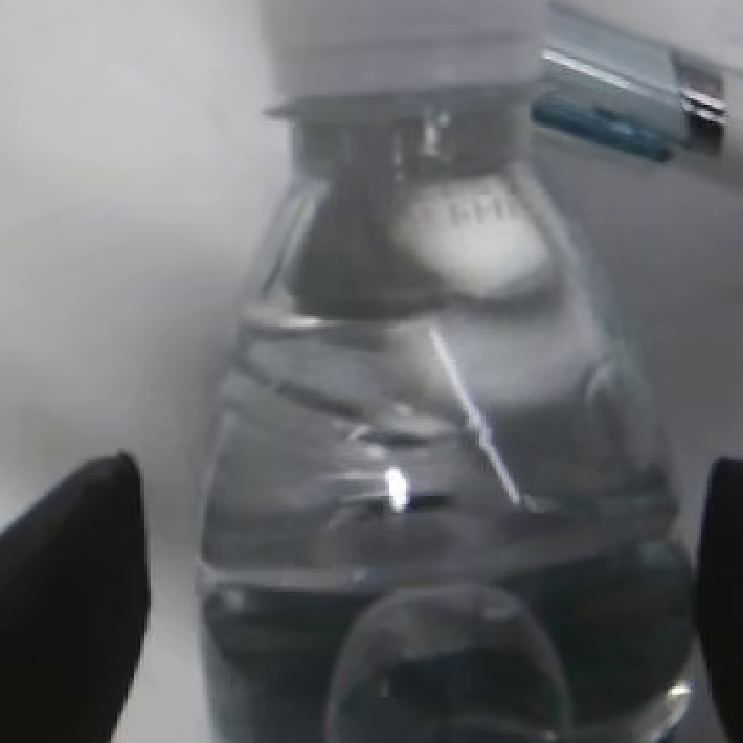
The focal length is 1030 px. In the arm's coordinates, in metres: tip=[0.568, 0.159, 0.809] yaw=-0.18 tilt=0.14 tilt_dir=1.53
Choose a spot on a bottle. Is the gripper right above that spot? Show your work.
Bottle: pixel (402, 377)
Going straight down, the gripper lands at: (419, 534)
Offset right in the image ≈ -0.003 m
Offset up in the image ≈ 0.015 m
Image right, in the arm's axes = (cos(yaw), sin(yaw)) = (cos(-0.18), sin(-0.18)) = (0.984, -0.179)
Image up, in the arm's axes = (-sin(yaw), cos(yaw)) = (0.179, 0.984)
Move = offset right × image right + offset up × image up = -0.003 × (0.984, -0.179) + 0.015 × (0.179, 0.984) = (0.000, 0.015) m
New position = tip + move = (0.568, 0.159) + (0.000, 0.015) = (0.568, 0.174) m
Length of the move = √(0.000² + 0.015²) = 0.015 m
Lined up (within 0.02 m)? 0.015 < 0.02, so yes
